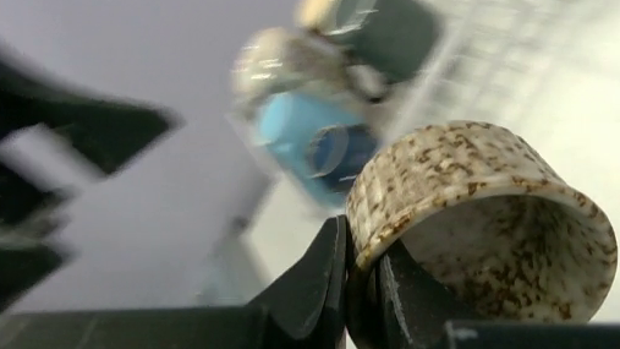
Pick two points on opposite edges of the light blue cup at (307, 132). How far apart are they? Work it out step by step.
Real span: about 7.9 cm
Opposite edges: (296, 178), (316, 98)
Apparent span = sqrt((316 - 296)^2 + (178 - 98)^2) = 82 px
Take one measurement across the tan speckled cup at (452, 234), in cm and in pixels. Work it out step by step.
Real span: about 5.9 cm
Opposite edges: (357, 253), (597, 206)
Apparent span = sqrt((597 - 357)^2 + (253 - 206)^2) = 245 px
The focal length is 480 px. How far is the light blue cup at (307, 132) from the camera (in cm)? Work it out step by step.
Distance from the camera = focal length * real span / apparent span = 480 * 7.9 / 82 = 46.2 cm
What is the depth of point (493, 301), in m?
0.153
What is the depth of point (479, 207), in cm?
15.2
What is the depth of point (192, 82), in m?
0.652
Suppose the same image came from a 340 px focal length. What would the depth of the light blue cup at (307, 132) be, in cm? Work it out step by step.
Distance from the camera = focal length * real span / apparent span = 340 * 7.9 / 82 = 32.8 cm
